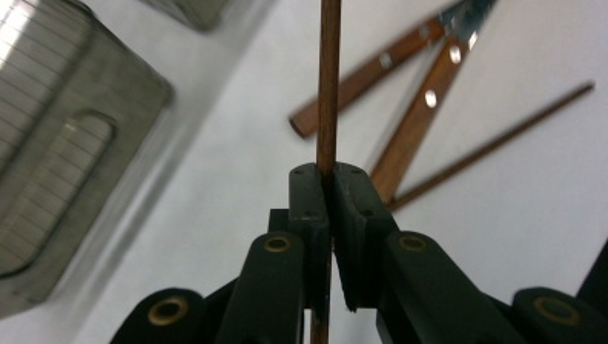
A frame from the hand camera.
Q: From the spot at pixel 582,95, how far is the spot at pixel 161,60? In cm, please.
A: Roughly 24.1 centimeters in a straight line.
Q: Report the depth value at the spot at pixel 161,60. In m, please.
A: The camera is 0.199 meters from the spot at pixel 161,60.
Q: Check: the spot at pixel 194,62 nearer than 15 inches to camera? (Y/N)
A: Y
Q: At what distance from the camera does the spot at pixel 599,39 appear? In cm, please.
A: 18.6 centimeters from the camera.
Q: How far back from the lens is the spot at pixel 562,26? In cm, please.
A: The depth is 18.7 centimeters.
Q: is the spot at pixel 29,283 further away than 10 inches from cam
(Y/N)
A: N
